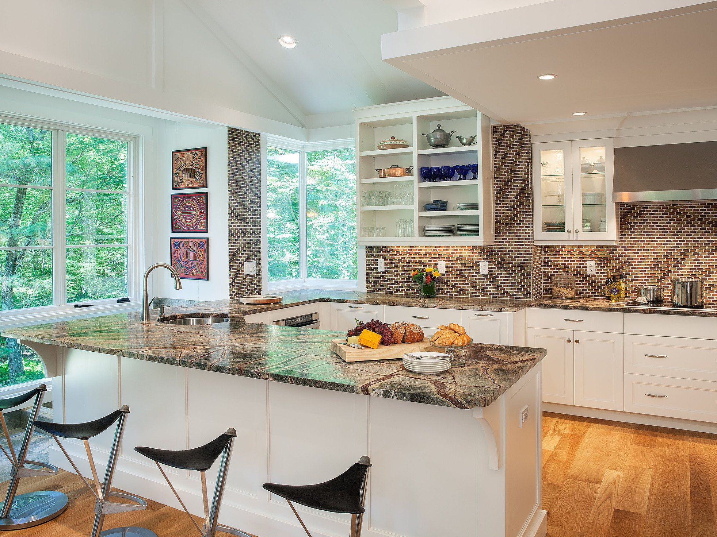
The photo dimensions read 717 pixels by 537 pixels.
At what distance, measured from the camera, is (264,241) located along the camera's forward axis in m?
5.55

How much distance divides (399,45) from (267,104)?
9.15 ft

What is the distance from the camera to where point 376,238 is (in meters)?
5.48

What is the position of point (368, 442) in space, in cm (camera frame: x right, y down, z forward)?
(4, 77, 247)

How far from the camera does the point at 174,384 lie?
302 centimetres

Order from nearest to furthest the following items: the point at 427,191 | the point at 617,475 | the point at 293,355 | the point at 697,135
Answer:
the point at 293,355, the point at 617,475, the point at 697,135, the point at 427,191

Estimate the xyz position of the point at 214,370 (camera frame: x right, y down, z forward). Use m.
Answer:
(-0.63, 0.45, 2.46)

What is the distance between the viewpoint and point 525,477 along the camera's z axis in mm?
2577

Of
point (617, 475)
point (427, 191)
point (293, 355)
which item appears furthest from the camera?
point (427, 191)

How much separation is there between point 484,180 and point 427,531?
330cm

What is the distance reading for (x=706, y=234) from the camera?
4.74m

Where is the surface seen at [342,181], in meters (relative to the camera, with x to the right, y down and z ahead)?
(-0.18, -0.94, 6.07)

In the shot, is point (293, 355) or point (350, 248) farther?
point (350, 248)

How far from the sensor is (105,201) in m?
5.16

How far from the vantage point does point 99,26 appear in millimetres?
3855

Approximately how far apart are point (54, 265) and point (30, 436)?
225 cm

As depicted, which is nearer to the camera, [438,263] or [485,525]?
[485,525]

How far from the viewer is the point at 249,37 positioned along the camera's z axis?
4953mm

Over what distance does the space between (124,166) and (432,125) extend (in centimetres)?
299

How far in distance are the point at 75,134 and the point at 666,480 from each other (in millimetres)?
5234

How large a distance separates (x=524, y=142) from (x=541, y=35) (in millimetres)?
2289

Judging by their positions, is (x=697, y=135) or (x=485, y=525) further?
(x=697, y=135)

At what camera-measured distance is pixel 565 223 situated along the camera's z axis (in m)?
4.95
